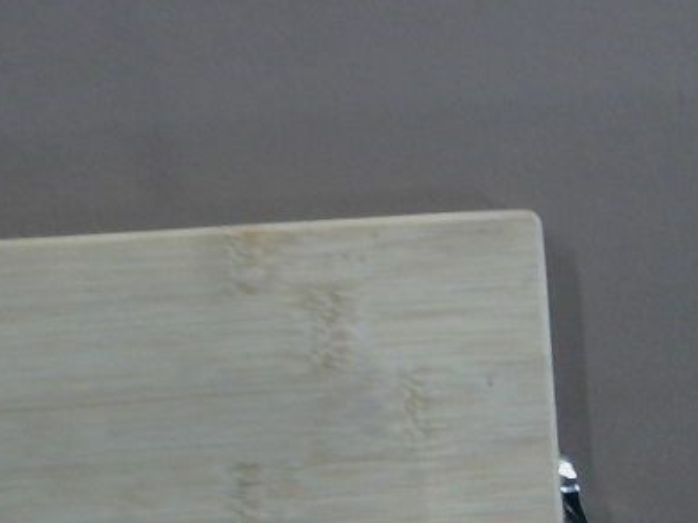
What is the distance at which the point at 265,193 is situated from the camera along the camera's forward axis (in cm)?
19.3

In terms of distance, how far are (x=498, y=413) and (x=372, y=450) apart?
0.028 metres

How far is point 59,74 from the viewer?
7.44 inches

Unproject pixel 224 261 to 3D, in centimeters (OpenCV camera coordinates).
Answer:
(-2.6, 0.0, 17.5)

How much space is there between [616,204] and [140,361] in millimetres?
114

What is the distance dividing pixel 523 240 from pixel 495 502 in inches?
2.20

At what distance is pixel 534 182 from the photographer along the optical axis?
19.5 centimetres

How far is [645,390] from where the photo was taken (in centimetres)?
19.7

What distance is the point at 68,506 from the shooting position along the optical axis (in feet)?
0.580

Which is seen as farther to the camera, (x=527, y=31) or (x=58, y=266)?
(x=527, y=31)

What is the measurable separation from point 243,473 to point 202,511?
0.012 metres

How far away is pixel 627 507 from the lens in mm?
197

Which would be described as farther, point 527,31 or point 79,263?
point 527,31

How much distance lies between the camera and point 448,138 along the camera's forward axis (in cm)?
19.4

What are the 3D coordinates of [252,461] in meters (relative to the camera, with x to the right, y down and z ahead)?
(-0.020, 0.042, 0.176)

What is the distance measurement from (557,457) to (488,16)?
0.332 ft

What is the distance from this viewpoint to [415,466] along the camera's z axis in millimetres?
178

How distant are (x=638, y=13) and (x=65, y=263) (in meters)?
0.143

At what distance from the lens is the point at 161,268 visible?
175 millimetres

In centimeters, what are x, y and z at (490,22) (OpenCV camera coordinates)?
(3.3, -5.6, 19.4)
